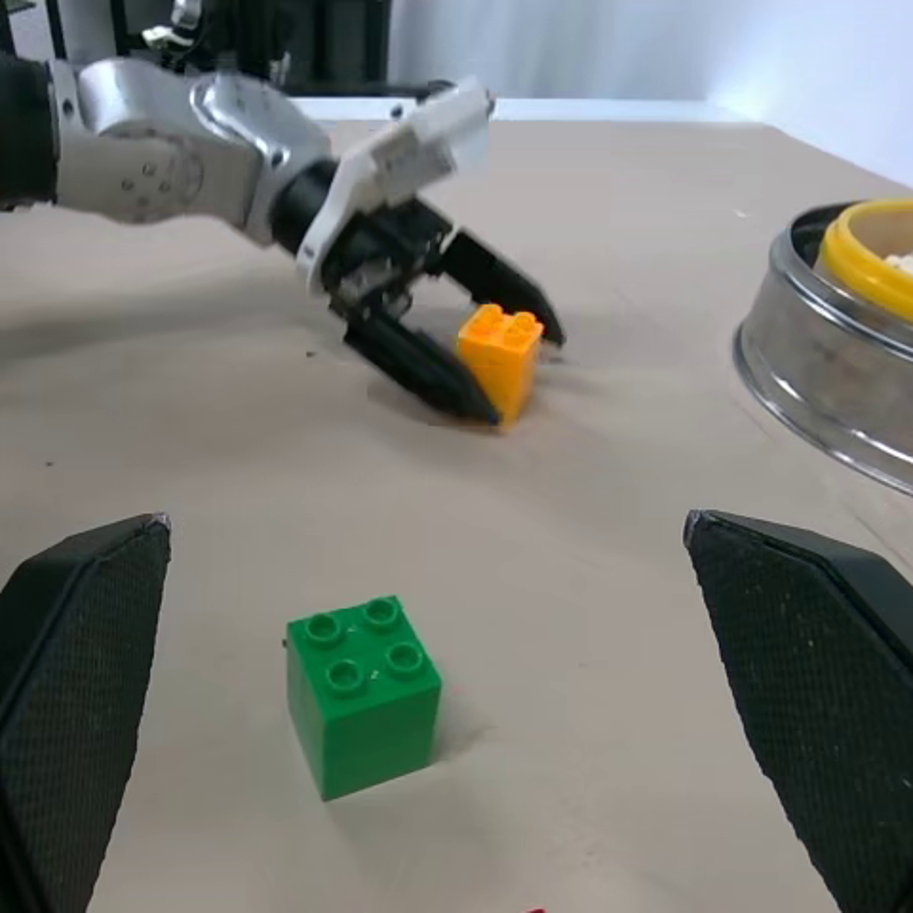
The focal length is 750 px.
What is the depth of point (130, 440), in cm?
30.5
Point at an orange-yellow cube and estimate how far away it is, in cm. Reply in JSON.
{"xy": [495, 343], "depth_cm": 31.6}
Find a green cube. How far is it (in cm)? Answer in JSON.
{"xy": [364, 683], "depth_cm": 17.7}
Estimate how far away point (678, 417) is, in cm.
34.1
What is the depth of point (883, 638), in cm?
6.7
